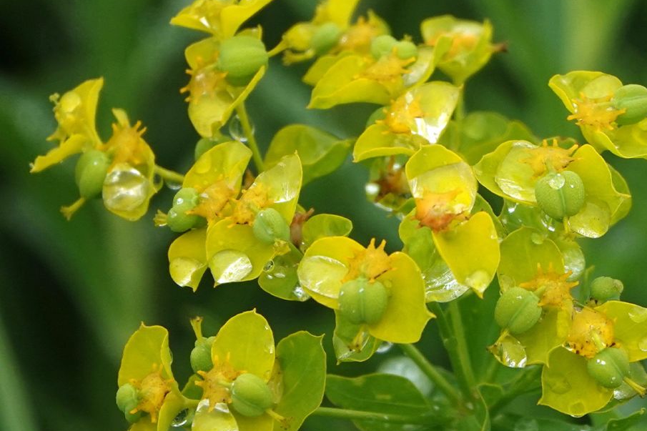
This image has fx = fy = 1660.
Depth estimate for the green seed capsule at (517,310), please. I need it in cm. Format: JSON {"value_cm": 10.8}
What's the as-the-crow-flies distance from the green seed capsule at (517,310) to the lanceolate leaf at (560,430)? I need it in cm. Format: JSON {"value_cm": 1.1}
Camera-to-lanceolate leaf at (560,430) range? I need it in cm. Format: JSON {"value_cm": 11.4}
